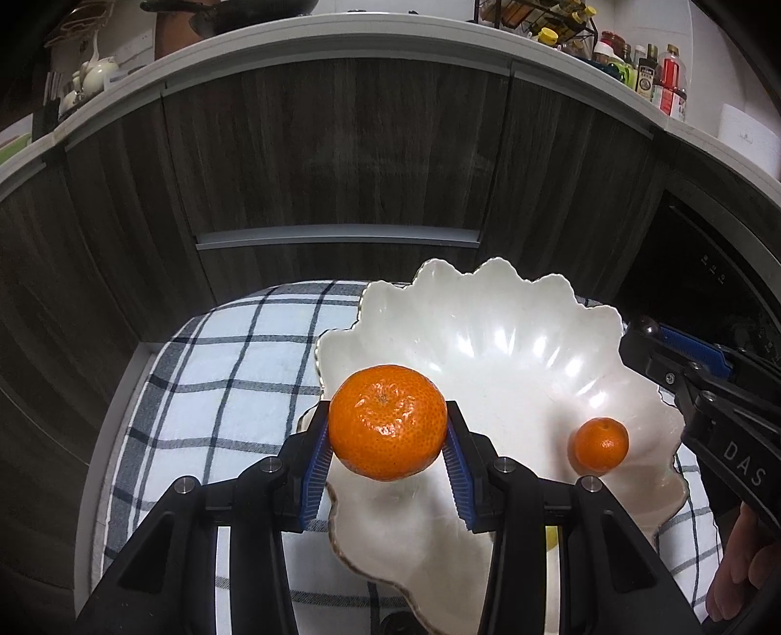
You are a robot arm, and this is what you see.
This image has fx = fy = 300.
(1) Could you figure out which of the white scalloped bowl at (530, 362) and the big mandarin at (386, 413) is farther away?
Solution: The white scalloped bowl, by depth.
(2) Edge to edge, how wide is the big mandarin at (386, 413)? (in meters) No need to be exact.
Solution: My estimate is 0.04 meters.
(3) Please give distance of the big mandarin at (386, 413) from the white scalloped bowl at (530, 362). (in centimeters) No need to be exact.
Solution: I get 21 centimeters.
